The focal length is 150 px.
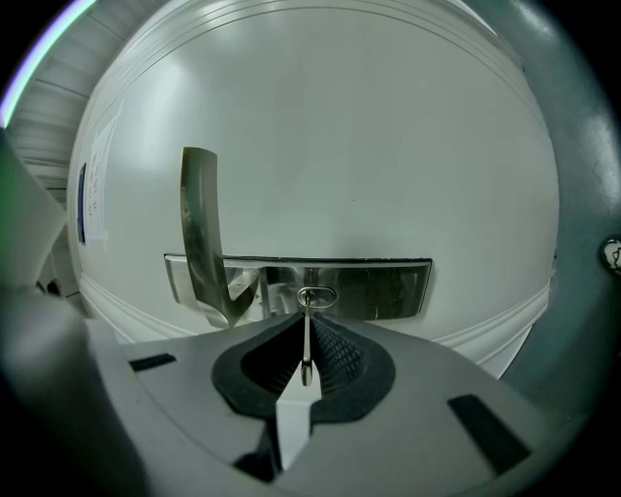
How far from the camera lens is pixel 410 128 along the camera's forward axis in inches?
4.32

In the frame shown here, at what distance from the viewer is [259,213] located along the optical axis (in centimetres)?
13.8

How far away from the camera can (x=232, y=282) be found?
5.30 inches

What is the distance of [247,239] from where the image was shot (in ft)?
0.463

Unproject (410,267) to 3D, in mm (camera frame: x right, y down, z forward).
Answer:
(102, 25, 131)

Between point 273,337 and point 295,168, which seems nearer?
point 273,337

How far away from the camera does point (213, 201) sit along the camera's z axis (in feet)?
0.282

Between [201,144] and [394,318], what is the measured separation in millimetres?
303

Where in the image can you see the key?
(307, 350)

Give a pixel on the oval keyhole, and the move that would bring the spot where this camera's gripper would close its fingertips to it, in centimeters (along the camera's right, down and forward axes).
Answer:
[317,297], offset (1.5, 0.1, 3.4)

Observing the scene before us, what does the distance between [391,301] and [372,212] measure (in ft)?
0.319

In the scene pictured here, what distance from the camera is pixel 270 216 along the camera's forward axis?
13.8 cm

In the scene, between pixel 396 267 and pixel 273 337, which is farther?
pixel 396 267

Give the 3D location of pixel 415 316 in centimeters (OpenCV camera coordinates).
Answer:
(13.3, 9.3, 14.9)

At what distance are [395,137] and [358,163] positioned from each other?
0.051m

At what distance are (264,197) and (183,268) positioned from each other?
132 millimetres

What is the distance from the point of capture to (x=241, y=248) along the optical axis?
0.143m

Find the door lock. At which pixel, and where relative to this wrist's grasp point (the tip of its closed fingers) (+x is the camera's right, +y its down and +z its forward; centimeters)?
[388, 286], offset (8.8, -0.8, 3.0)

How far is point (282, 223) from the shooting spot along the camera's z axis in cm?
13.8

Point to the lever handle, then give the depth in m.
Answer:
(201, 228), 0.079 m
